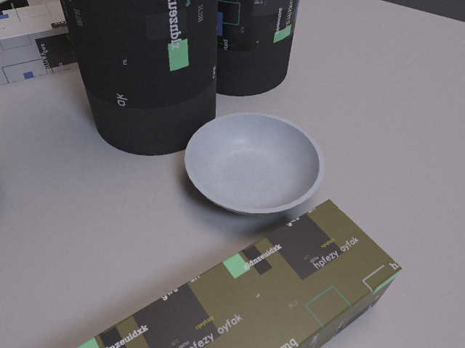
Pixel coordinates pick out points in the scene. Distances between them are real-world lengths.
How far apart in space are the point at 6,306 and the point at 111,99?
0.122 metres

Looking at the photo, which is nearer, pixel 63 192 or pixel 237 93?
pixel 63 192

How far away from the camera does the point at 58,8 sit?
0.319 metres

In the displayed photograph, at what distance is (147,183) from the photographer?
0.817 feet

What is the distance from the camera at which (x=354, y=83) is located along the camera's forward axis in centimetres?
33.1

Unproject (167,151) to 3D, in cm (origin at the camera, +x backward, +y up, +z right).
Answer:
(-26.5, 1.5, -4.3)

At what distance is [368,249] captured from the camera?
0.587ft

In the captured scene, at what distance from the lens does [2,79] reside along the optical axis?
0.306m

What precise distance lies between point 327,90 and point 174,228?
177mm

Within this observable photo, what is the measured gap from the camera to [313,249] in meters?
0.177

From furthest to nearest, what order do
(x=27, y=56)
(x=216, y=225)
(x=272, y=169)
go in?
(x=27, y=56) > (x=272, y=169) > (x=216, y=225)

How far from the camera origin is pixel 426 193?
0.254m

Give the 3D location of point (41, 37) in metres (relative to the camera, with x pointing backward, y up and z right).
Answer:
(-0.299, 0.103, -0.143)

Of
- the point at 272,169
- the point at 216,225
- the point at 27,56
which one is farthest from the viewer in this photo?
the point at 27,56

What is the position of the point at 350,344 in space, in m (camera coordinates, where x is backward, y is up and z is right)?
(-0.189, -0.081, 0.056)

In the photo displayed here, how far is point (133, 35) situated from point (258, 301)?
0.142m

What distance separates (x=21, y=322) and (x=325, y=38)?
33.3cm

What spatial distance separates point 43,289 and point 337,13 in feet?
1.218

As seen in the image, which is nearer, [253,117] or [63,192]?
[63,192]

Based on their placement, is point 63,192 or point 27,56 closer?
point 63,192

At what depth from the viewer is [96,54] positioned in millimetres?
213

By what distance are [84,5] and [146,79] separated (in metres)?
0.047

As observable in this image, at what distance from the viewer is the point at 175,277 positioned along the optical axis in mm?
208
